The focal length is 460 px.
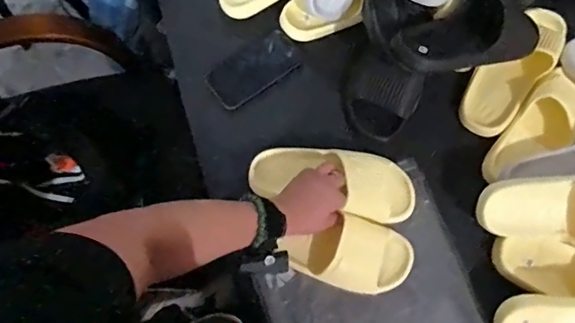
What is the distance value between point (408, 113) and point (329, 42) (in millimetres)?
186

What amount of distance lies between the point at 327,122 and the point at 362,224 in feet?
0.596

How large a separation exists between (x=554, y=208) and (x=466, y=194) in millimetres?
123

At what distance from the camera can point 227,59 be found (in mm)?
807

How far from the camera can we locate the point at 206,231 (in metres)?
0.534

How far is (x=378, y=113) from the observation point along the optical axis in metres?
0.734

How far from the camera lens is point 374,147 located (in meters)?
0.744

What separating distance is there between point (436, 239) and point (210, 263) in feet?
1.204

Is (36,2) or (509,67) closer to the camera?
(509,67)

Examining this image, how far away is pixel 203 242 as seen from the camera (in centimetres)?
53.6

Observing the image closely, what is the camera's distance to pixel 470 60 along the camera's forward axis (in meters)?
0.679

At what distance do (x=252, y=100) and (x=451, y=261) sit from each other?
411 mm

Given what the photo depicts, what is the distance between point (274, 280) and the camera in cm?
69.7

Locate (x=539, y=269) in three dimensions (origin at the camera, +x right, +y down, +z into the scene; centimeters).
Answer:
(37.6, 16.1, 69.2)

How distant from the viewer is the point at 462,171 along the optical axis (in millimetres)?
741

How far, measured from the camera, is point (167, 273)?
49.4 centimetres

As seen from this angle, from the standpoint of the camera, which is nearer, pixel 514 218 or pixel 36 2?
pixel 514 218

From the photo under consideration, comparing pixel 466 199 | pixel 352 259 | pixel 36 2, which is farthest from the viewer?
pixel 36 2

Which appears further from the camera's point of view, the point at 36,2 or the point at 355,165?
the point at 36,2

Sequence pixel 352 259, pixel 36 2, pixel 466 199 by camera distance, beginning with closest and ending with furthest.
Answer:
1. pixel 352 259
2. pixel 466 199
3. pixel 36 2

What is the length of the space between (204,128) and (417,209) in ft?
1.225

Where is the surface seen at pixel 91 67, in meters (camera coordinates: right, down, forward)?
(-0.678, -0.325, 1.606)

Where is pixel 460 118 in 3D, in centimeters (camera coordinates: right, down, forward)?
(27.5, -6.8, 73.8)
